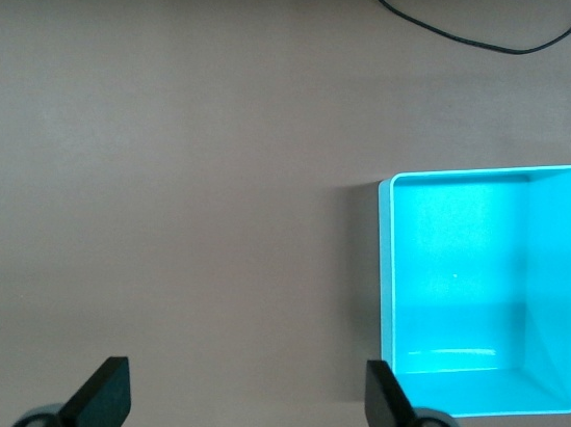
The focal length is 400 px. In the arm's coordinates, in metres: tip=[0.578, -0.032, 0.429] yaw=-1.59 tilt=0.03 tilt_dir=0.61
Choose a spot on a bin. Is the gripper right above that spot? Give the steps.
Bin: pixel (385, 283)
Spot straight below the gripper: (273, 234)
Offset right in the picture ≈ 0.158 m
Offset up in the picture ≈ -0.068 m
Picture right, in the arm's axes = (cos(yaw), sin(yaw)) = (cos(-1.59), sin(-1.59)) = (-0.019, -1.000)
Picture up, in the arm's axes = (-sin(yaw), cos(yaw)) = (1.000, -0.019)
Move = offset right × picture right + offset up × picture up = 0.158 × (-0.019, -1.000) + (-0.068) × (1.000, -0.019) = (-0.071, -0.157) m
New position = tip + move = (0.578, -0.032) + (-0.071, -0.157) = (0.507, -0.189) m
Length of the move = √((-0.071)² + (-0.157)²) = 0.172 m
Lined up (within 0.02 m)? 0.172 ≥ 0.02, so no
